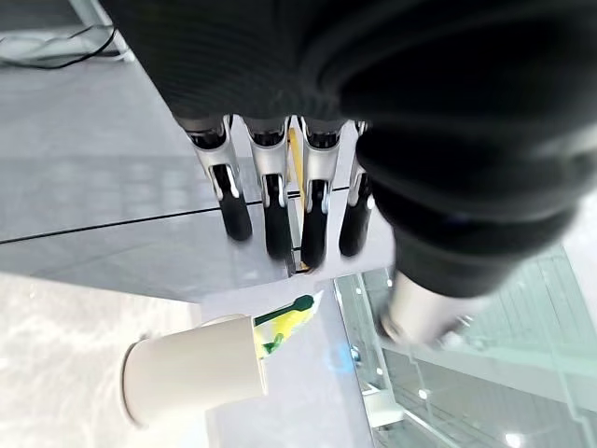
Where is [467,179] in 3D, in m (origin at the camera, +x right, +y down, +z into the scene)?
(0.031, -0.012, 0.055)

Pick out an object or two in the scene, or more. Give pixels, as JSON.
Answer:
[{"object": "cup", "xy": [191, 377]}, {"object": "tube", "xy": [284, 322]}]

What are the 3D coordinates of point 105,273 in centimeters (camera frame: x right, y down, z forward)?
(-40.3, 6.2, 59.1)

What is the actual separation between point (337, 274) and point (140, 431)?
19.63 inches

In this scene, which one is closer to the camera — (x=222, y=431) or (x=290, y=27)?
(x=290, y=27)

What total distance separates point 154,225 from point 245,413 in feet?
1.44

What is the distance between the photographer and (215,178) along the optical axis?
0.14 metres

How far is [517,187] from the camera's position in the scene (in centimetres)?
5.2

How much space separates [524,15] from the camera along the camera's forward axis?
39 mm

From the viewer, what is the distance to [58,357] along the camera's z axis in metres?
0.18

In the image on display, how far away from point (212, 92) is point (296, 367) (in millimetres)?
634

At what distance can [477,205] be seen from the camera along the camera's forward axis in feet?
0.19

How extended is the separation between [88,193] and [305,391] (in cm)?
62.1

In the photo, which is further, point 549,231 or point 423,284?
point 423,284

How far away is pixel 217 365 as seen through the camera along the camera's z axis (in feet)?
0.98

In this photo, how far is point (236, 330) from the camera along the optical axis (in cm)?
32.2

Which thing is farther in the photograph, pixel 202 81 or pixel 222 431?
pixel 222 431

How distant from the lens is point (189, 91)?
0.08m
